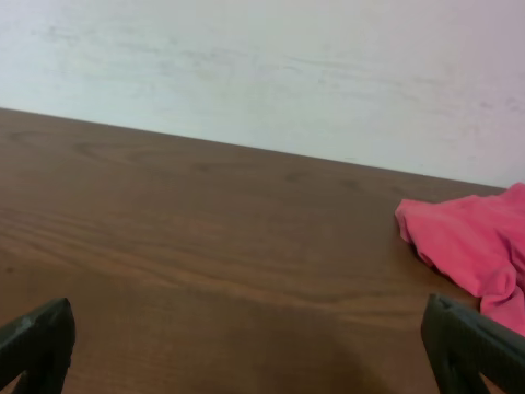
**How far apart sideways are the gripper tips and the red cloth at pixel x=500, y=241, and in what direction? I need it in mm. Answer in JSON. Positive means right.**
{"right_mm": 303}

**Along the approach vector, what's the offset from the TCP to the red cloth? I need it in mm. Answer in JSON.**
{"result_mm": 291}

